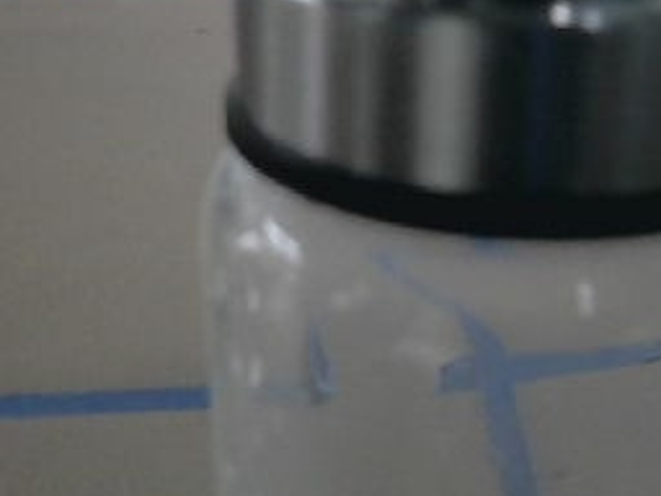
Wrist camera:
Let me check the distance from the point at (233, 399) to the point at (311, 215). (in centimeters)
2.6cm.
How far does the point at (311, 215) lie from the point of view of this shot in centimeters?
10.9cm.
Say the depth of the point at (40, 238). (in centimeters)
40.7cm.
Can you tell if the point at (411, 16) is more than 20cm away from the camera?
No.
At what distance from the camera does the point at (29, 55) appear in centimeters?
57.3cm.
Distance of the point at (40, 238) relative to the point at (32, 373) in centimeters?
8.2cm.
